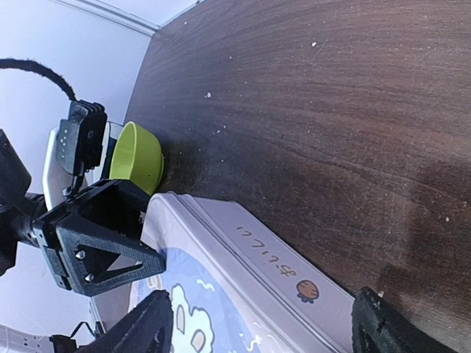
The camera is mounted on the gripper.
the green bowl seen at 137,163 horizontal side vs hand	left
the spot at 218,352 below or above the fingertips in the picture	below
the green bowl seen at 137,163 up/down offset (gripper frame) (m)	down 0.029
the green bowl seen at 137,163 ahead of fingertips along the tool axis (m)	0.199
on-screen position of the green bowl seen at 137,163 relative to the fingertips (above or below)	above
